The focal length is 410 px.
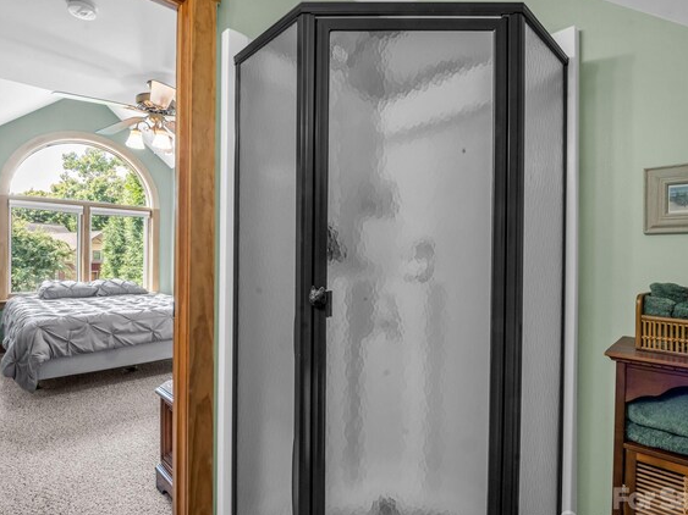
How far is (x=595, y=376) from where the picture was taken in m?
1.48

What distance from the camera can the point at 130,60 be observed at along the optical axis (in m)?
2.98

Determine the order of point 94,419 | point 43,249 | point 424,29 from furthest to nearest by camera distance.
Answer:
point 43,249, point 94,419, point 424,29

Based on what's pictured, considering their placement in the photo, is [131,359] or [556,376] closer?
[556,376]

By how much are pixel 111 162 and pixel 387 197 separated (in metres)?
6.06

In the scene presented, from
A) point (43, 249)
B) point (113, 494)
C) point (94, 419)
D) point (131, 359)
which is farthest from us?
point (43, 249)

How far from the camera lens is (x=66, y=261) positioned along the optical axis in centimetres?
572

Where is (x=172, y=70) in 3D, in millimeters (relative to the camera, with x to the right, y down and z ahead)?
(-1302, -1427, 3192)

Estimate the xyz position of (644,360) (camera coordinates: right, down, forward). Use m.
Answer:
(0.84, 0.29, 1.14)

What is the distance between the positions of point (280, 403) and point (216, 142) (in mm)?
931

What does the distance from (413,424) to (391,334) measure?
0.26m

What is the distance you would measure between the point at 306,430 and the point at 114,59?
3.04m

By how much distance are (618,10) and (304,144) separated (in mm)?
1224

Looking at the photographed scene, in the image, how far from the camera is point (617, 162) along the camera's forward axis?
1436 mm

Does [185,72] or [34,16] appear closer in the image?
[185,72]

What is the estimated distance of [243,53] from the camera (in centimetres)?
144

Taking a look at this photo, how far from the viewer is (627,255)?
1409 millimetres

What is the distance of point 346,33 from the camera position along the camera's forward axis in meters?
1.13

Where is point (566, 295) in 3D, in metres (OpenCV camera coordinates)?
(0.78, 0.14, 1.44)

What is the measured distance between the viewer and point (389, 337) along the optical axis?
3.83 ft

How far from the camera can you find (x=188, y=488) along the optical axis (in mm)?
1436

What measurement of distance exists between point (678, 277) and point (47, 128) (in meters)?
6.56

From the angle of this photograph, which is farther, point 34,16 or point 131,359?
point 131,359
